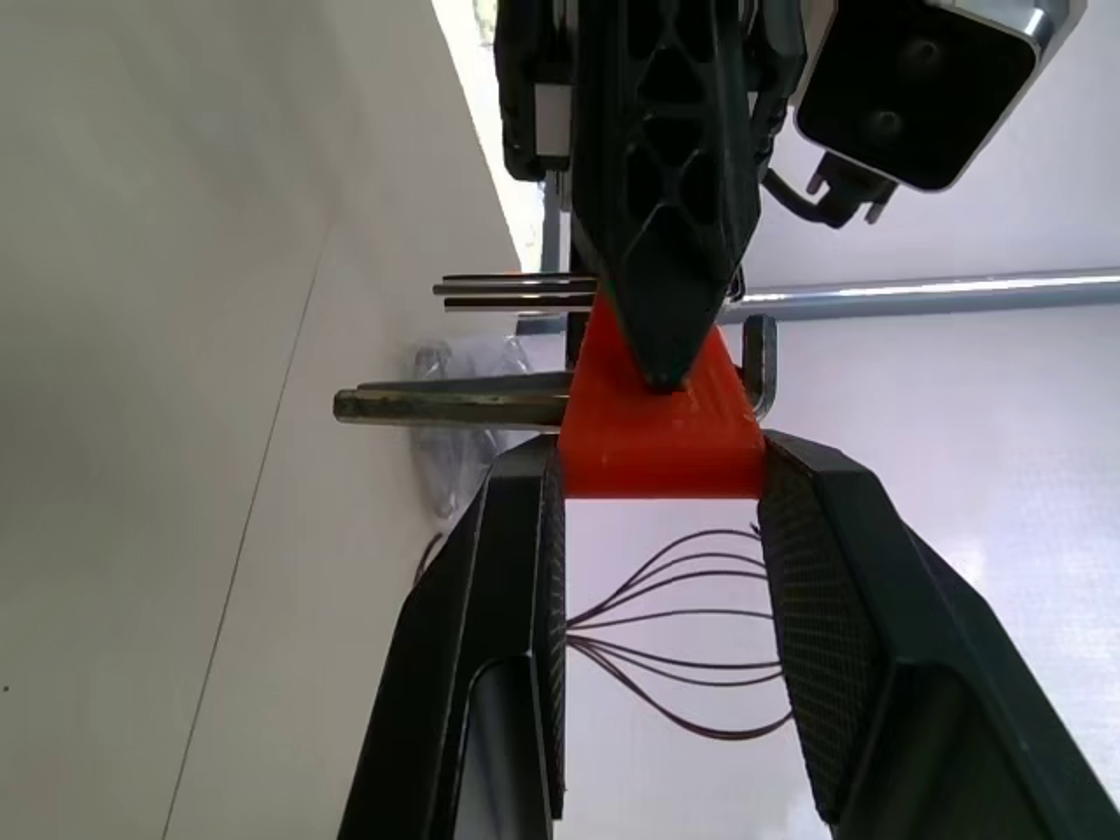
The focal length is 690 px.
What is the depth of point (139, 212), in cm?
25.8
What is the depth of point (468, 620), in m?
0.064
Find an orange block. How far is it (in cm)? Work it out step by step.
Pixel: (665, 424)
Edge pixels: (569, 395), (746, 395)
Size in the image = 746 − 569 = 177 px
Actual size ≈ 2.5 cm
Depth = focal length × actual size ÷ size in the image = 690 × 2.5 ÷ 177 = 9.7 cm
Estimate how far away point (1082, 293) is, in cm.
86.9
